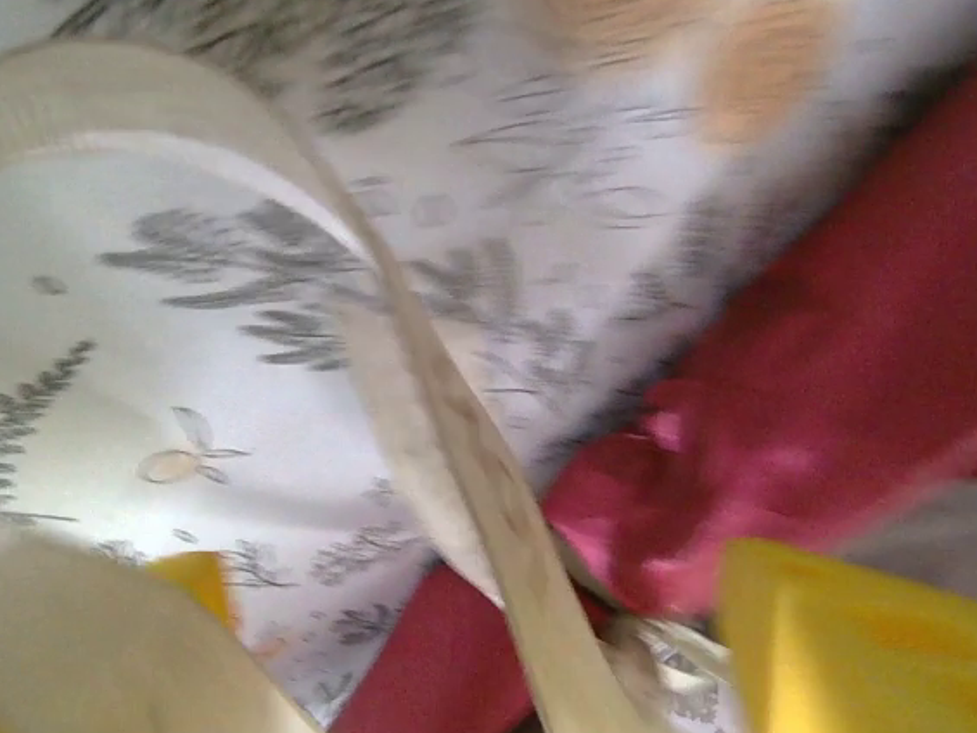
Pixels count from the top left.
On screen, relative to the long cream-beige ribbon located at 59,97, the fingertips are lower.
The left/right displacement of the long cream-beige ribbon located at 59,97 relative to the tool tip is 39 millimeters left.
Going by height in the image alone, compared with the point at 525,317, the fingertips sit lower.
